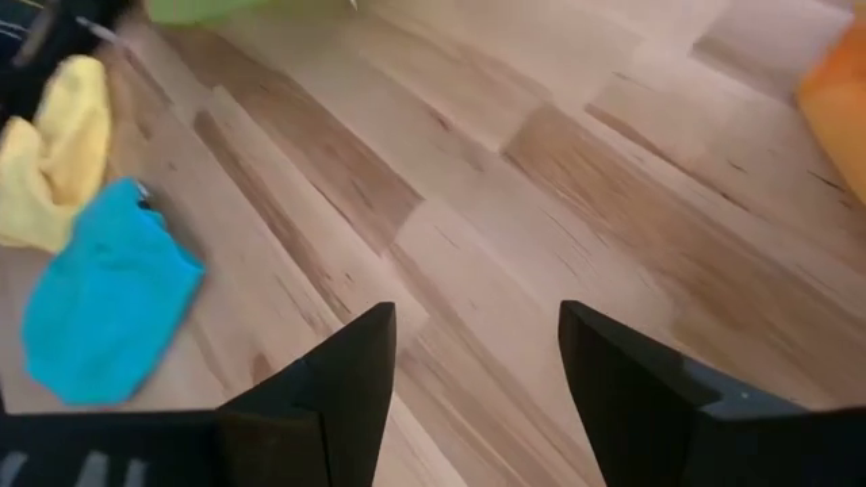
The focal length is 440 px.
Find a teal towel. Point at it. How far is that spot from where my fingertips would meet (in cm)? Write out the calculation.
Where the fingertips would meet: at (482, 320), depth ≈ 10.9 cm
Teal towel: at (122, 279), depth ≈ 32.3 cm
Forward = object depth - fingertip depth = 32.3 - 10.9 = 21.4 cm
Right of the fingertips ≈ -24.6 cm
Down from the fingertips ≈ 0.6 cm
Distance = √(forward² + right² + down²) = √(21.4² + (-24.6)² + 0.6²) = 32.6 cm
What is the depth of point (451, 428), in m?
0.22
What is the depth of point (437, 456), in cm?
22.1
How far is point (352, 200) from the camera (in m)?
0.28
